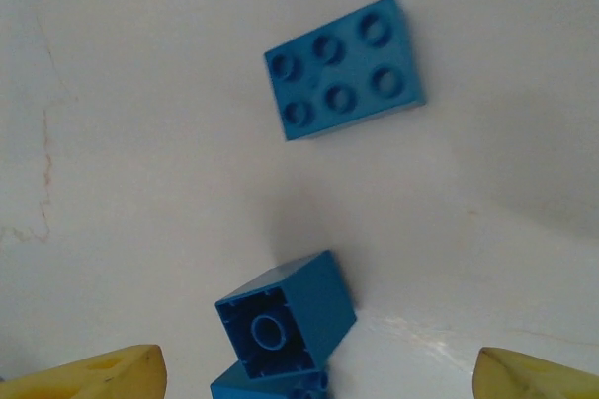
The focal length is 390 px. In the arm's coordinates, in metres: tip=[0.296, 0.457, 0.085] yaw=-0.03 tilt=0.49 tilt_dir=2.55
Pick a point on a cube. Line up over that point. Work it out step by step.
Cube: pixel (287, 315)
Where the gripper would land: (389, 280)
Offset right in the picture ≈ -0.027 m
Offset up in the picture ≈ -0.007 m
Picture right, in the arm's axes = (cos(yaw), sin(yaw)) = (cos(-0.03), sin(-0.03)) = (1.000, -0.030)
Picture up, in the arm's axes = (-sin(yaw), cos(yaw)) = (0.030, 1.000)
Move = offset right × picture right + offset up × picture up = -0.027 × (1.000, -0.030) + (-0.007) × (0.030, 1.000) = (-0.027, -0.006) m
New position = tip + move = (0.296, 0.457) + (-0.027, -0.006) = (0.269, 0.451) m
Distance to move = √((-0.027)² + (-0.006)²) = 0.028 m
Lined up before moving (within 0.02 m)? 0.028 ≥ 0.02, so no
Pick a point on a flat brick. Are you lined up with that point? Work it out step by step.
Flat brick: pixel (344, 66)
Where the gripper would land: (389, 280)
Offset right in the picture ≈ -0.012 m
Offset up in the picture ≈ 0.076 m
Picture right, in the arm's axes = (cos(yaw), sin(yaw)) = (cos(-0.03), sin(-0.03)) = (1.000, -0.030)
Picture up, in the arm's axes = (-sin(yaw), cos(yaw)) = (0.030, 1.000)
Move = offset right × picture right + offset up × picture up = -0.012 × (1.000, -0.030) + 0.076 × (0.030, 1.000) = (-0.010, 0.076) m
New position = tip + move = (0.296, 0.457) + (-0.010, 0.076) = (0.286, 0.533) m
Distance to move = √((-0.010)² + 0.076²) = 0.077 m
Lined up (within 0.02 m)? 0.077 ≥ 0.02, so no
